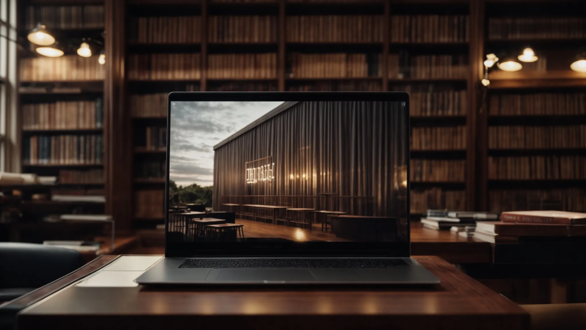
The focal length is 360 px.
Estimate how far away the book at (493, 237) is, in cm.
132.6
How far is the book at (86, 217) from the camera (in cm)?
205.7
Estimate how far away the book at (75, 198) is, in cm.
239.3
